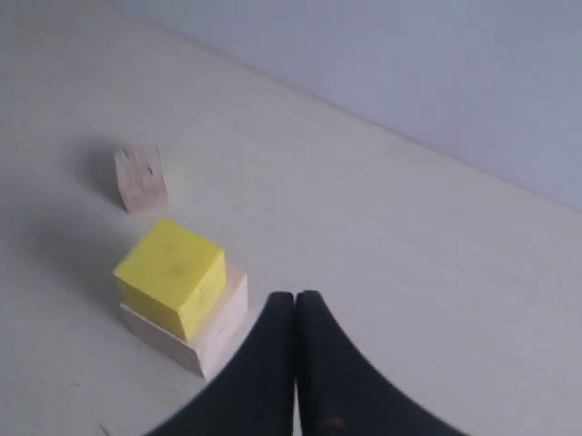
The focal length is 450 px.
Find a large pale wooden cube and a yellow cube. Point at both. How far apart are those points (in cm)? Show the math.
Large pale wooden cube: pixel (198, 354), depth ≈ 38.0 cm
Yellow cube: pixel (170, 277), depth ≈ 33.8 cm
Offset in the image plane ≈ 7.3 cm
Depth offset = 38.0 - 33.8 = 4.2 cm
Total distance = √(offset in the image plane² + depth offset²) = √(7.3² + 4.2²) = 8.4 cm
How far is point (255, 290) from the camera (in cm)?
48.8
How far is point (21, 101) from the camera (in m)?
0.625
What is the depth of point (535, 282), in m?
0.512
